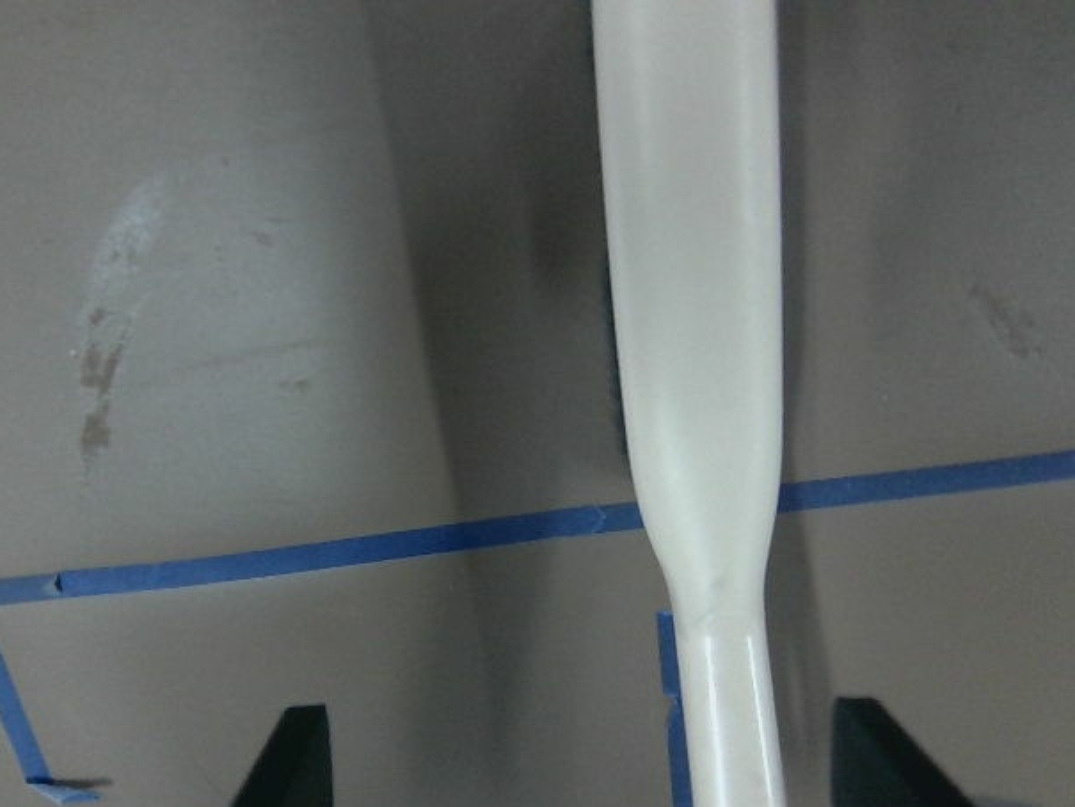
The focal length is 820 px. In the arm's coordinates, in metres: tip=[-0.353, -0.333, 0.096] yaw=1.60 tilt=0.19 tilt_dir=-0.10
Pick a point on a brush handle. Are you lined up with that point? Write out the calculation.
Brush handle: pixel (686, 66)
Where the gripper would land: (559, 504)
Error right in the picture ≈ 0.026 m
Error up in the picture ≈ 0.123 m
Picture right, in the arm's axes = (cos(yaw), sin(yaw)) = (cos(1.60), sin(1.60)) = (-0.029, 1.000)
Picture up, in the arm's axes = (-sin(yaw), cos(yaw)) = (-1.000, -0.029)
Move = error right × picture right + error up × picture up = 0.026 × (-0.029, 1.000) + 0.123 × (-1.000, -0.029) = (-0.124, 0.022) m
Target = tip + move = (-0.353, -0.333) + (-0.124, 0.022) = (-0.477, -0.311) m
Distance to move = √((-0.124)² + 0.022²) = 0.126 m
Lined up (within 0.02 m)? 0.126 ≥ 0.02, so no
